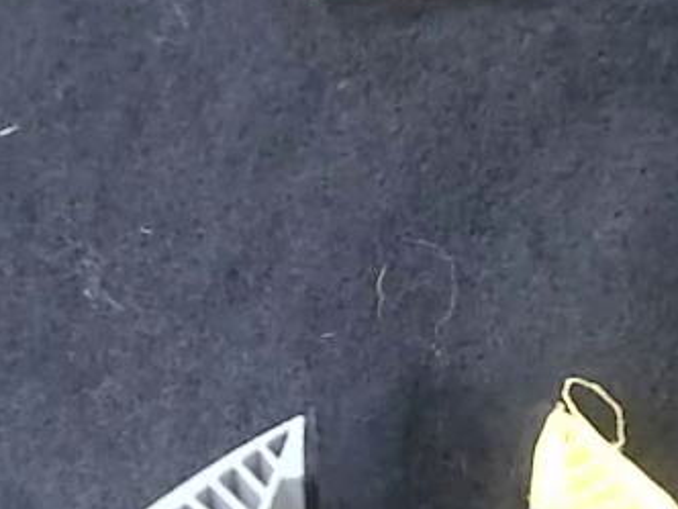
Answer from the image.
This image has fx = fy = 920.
Estimate how far from the lens the point at (184, 236) is.
=> From where the picture was taken, the point at (184, 236) is about 15.8 cm away.
Estimate how far from the lens the point at (60, 399) is.
=> From where the picture was taken, the point at (60, 399) is about 16.1 cm away.
Estimate how far from the lens the point at (505, 88) is.
=> From where the picture was taken, the point at (505, 88) is about 14.6 cm away.
Estimate how far from the lens the point at (438, 11) is.
=> From where the picture was taken, the point at (438, 11) is about 15.1 cm away.
Estimate how far from the lens the point at (254, 140) is.
=> From where the picture was taken, the point at (254, 140) is about 15.7 cm away.
Estimate how far from the lens the point at (107, 172) is.
=> From where the picture was taken, the point at (107, 172) is about 16.4 cm away.
What depth would a depth sensor at the camera report for the point at (331, 297)?
=> The estimated depth of the point at (331, 297) from the camera is 14.9 cm.
The point at (254, 140) to the point at (60, 399), how far?
=> The point at (254, 140) and the point at (60, 399) are 5.6 cm apart.
